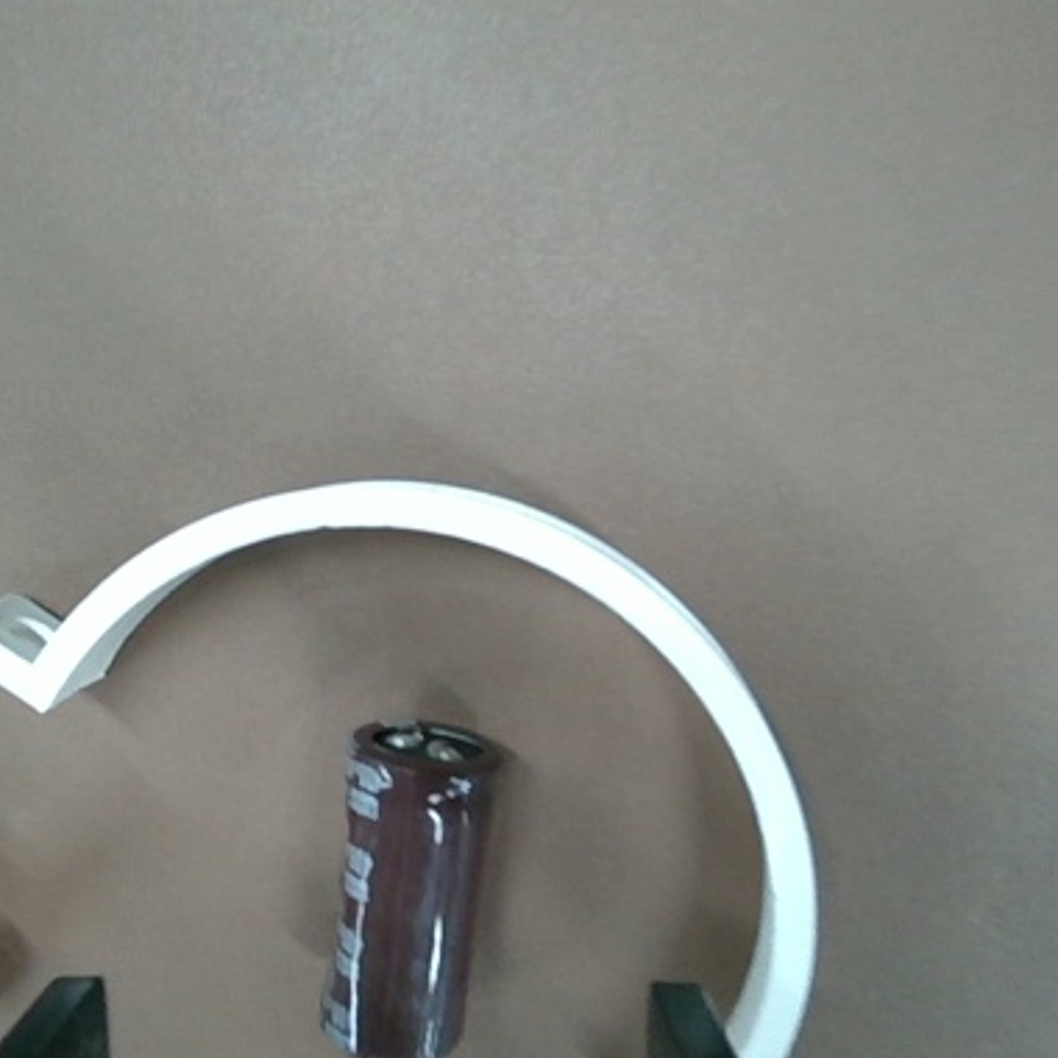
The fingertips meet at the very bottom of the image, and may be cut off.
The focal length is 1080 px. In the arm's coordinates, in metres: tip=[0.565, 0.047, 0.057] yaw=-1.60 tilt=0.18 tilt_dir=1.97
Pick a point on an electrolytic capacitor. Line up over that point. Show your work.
Electrolytic capacitor: pixel (410, 895)
Spot straight below the gripper: (420, 951)
Error right in the image ≈ -0.002 m
Error up in the image ≈ 0.011 m
Image right, in the arm's axes = (cos(yaw), sin(yaw)) = (cos(-1.60), sin(-1.60)) = (-0.029, -1.000)
Image up, in the arm's axes = (-sin(yaw), cos(yaw)) = (1.000, -0.029)
Move = error right * image right + error up * image up = -0.002 * (-0.029, -1.000) + 0.011 * (1.000, -0.029) = (0.011, 0.002) m
New position = tip + move = (0.565, 0.047) + (0.011, 0.002) = (0.576, 0.049) m
Distance to move = sqrt(0.011^2 + 0.002^2) = 0.011 m
Lined up before moving (within 0.02 m)? 0.011 < 0.02, so yes
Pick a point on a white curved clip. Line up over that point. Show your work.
White curved clip: pixel (463, 522)
Spot straight below the gripper: (420, 951)
Error right in the image ≈ 0.008 m
Error up in the image ≈ 0.078 m
Image right, in the arm's axes = (cos(yaw), sin(yaw)) = (cos(-1.60), sin(-1.60)) = (-0.029, -1.000)
Image up, in the arm's axes = (-sin(yaw), cos(yaw)) = (1.000, -0.029)
Move = error right * image right + error up * image up = 0.008 * (-0.029, -1.000) + 0.078 * (1.000, -0.029) = (0.078, -0.010) m
New position = tip + move = (0.565, 0.047) + (0.078, -0.010) = (0.643, 0.037) m
Distance to move = sqrt(0.078^2 + (-0.010)^2) = 0.079 m
Lined up before moving (within 0.02 m)? 0.079 >= 0.02, so no
